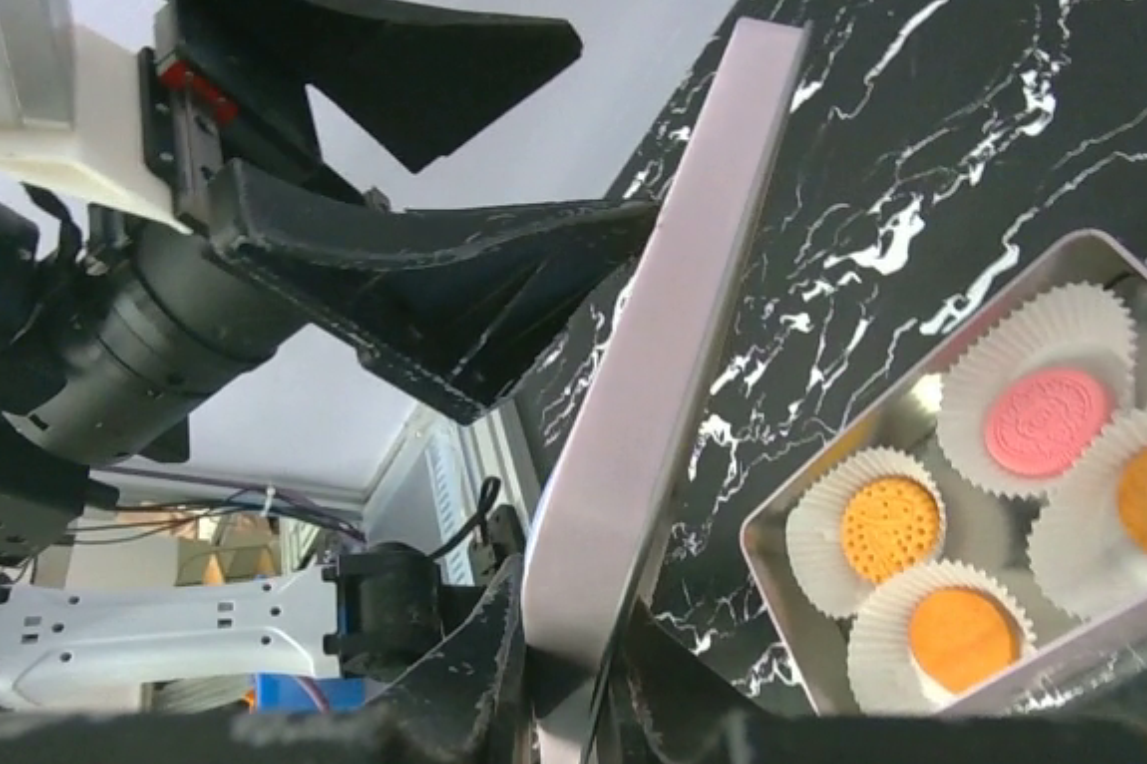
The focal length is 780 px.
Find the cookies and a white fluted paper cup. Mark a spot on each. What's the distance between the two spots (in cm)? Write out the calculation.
Cookies: at (892, 525), depth ≈ 34.5 cm
White fluted paper cup: at (1018, 340), depth ≈ 30.1 cm
Offset in the image plane ≈ 8.1 cm
Depth offset = 34.5 - 30.1 = 4.4 cm
Straight-line distance = √(offset in the image plane² + depth offset²) = √(8.1² + 4.4²) = 9.2 cm
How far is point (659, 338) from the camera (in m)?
0.096
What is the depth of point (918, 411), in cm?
32.6
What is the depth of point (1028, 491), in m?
0.291
